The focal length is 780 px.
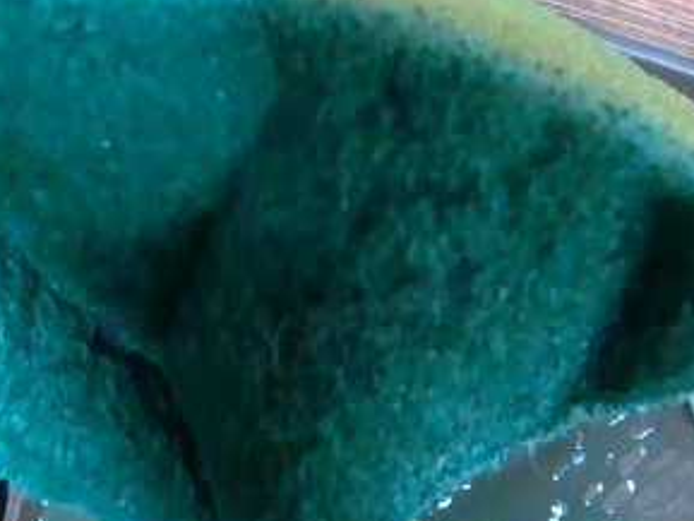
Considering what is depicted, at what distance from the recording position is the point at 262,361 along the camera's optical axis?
0.208 feet

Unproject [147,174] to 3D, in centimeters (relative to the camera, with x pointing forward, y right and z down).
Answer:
(5.9, -1.5, -0.7)

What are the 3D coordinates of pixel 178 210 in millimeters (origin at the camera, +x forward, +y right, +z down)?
(61, -13, -4)

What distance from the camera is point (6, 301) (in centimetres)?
6.2

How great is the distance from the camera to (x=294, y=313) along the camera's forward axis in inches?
2.43

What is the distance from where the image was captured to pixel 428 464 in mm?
66

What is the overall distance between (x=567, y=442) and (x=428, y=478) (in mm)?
270

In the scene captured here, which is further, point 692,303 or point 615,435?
point 615,435

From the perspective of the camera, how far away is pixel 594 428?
322 mm

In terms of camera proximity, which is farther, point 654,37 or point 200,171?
point 654,37

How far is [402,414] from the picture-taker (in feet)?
0.209

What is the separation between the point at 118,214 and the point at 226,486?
25 mm

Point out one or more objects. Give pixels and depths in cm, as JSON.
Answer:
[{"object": "sponge", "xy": [279, 246], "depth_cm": 6.1}]

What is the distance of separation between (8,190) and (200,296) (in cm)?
1.7

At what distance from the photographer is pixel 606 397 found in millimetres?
66

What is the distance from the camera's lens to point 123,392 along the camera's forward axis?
0.066 meters

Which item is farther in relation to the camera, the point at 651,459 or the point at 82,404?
the point at 651,459

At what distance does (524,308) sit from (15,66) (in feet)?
0.138
